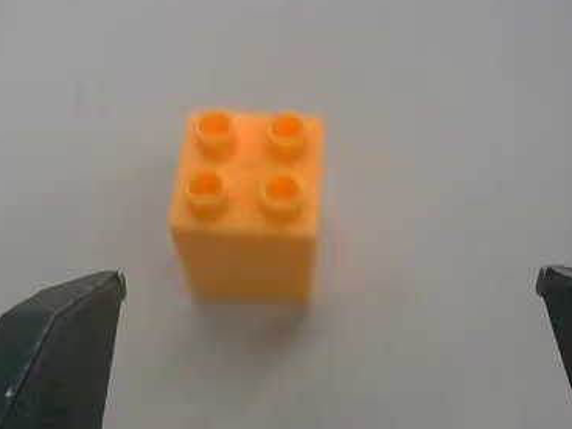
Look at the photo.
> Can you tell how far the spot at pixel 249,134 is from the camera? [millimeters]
I'd say 135 mm.
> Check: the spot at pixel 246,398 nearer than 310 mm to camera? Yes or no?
Yes.
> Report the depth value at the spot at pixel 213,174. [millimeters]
About 127 mm.
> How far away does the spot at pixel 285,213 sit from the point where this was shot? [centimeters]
It's 12.2 cm away.
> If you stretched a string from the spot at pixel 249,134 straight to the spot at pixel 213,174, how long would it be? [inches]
Just about 0.5 in.
